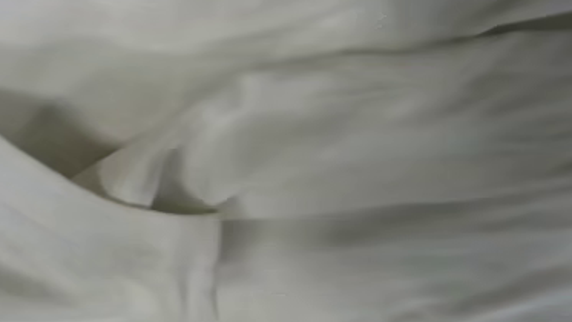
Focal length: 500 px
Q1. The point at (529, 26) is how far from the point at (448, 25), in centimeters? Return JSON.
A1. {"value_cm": 2.3}

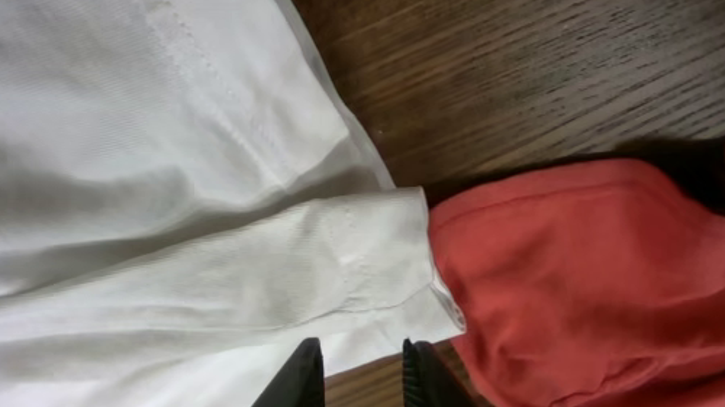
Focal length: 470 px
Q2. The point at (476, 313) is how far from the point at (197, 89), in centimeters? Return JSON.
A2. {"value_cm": 12.9}

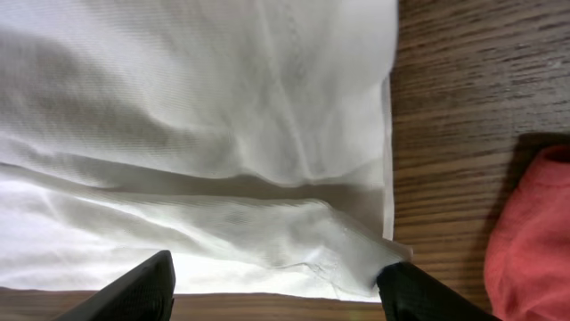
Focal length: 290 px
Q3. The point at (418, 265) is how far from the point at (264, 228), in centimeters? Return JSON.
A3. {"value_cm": 7.3}

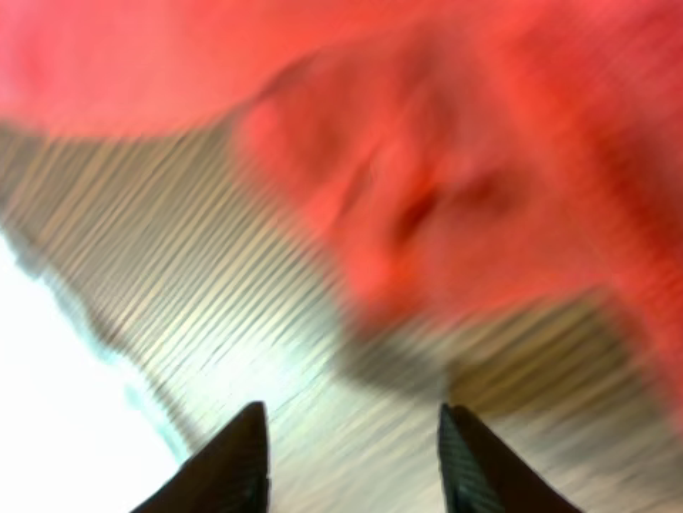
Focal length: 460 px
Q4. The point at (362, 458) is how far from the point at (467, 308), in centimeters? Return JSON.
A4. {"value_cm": 4.9}

